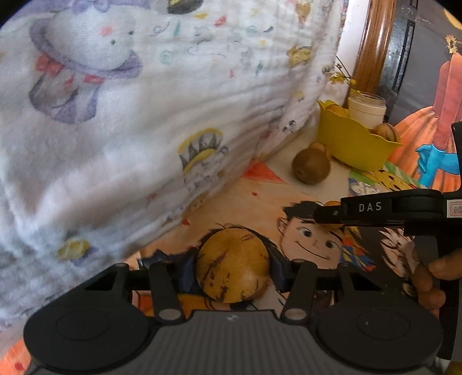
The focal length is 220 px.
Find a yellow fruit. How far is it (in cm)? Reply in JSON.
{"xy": [233, 261], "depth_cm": 12.0}
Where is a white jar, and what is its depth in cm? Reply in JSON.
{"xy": [368, 108], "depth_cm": 31.7}
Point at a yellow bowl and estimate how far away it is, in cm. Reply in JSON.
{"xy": [348, 140], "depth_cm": 34.7}
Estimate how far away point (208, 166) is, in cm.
12.5
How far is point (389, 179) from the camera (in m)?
0.416
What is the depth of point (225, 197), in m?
0.227
